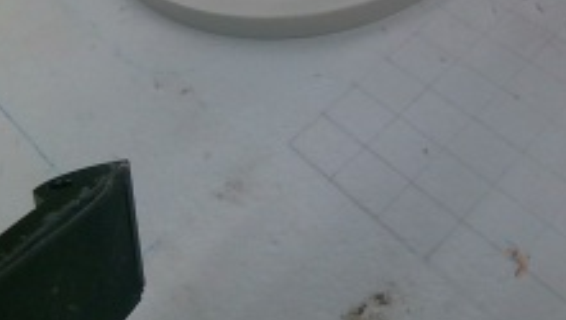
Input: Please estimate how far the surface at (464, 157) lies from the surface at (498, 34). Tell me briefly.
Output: Straight-line distance, the surface at (464, 157) to the surface at (498, 34): 68 mm.
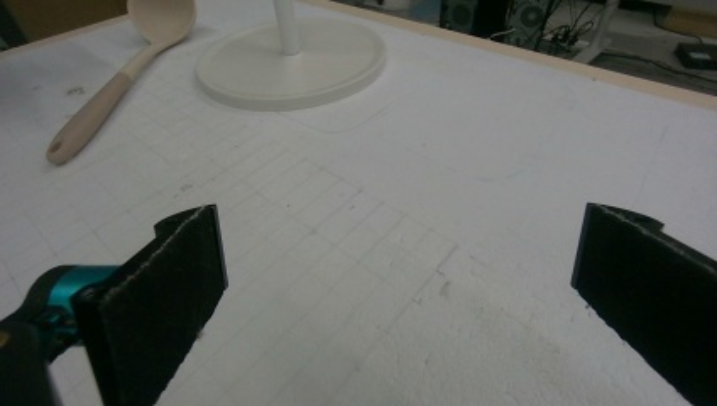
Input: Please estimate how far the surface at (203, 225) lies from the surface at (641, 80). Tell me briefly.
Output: Straight-line distance, the surface at (203, 225) to the surface at (641, 80): 430 mm.
